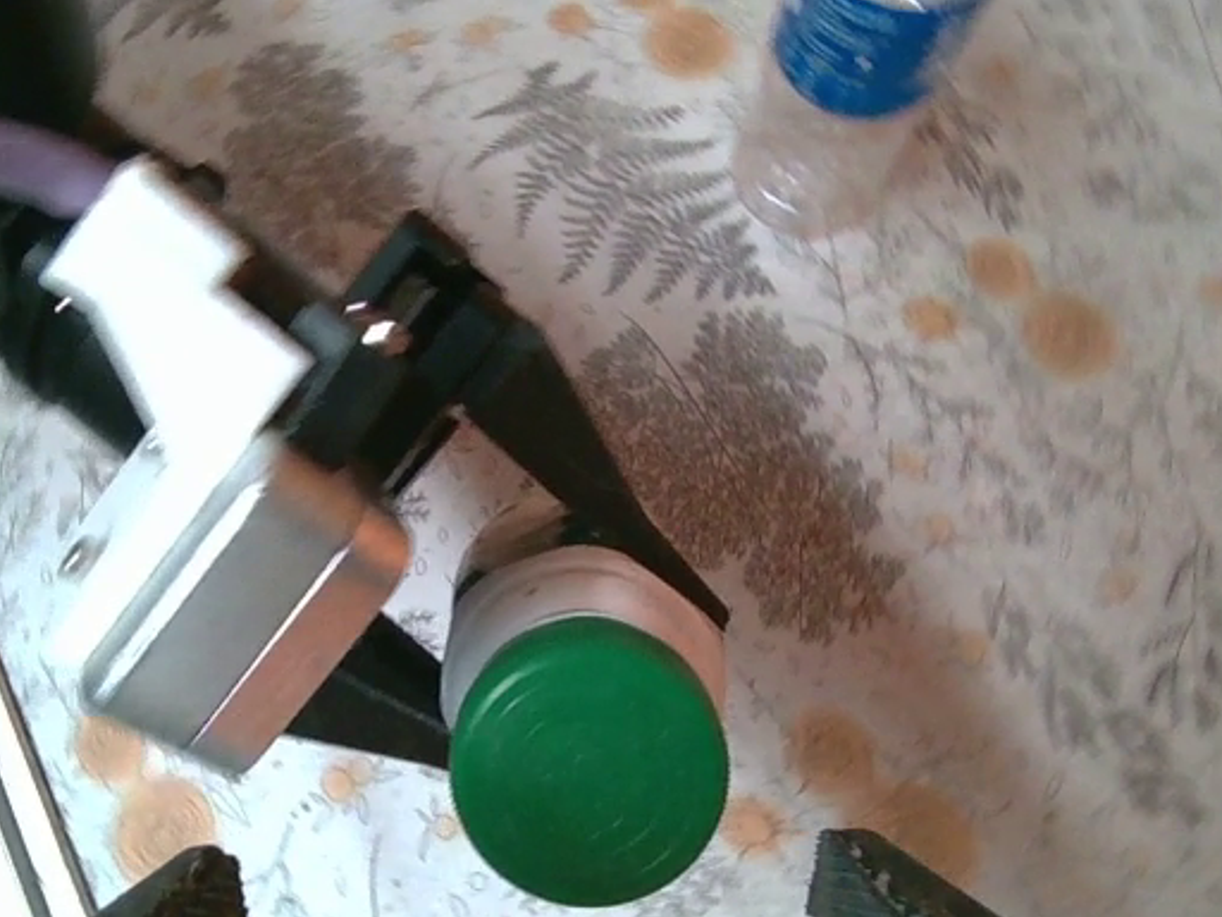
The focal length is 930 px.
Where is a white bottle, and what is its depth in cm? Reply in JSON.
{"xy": [855, 60], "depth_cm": 30.3}
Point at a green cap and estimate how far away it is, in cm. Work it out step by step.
Position in the image: (590, 741)
Edge pixels: (488, 665), (688, 866)
Size in pixels = sqrt((688 - 488)**2 + (866 - 665)**2) = 284 px
Physical size ~ 4.0 cm
Depth = focal length * physical size / size in pixels = 930 * 4.0 / 284 = 13.1 cm
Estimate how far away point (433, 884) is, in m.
0.33
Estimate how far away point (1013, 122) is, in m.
0.41
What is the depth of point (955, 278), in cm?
38.8
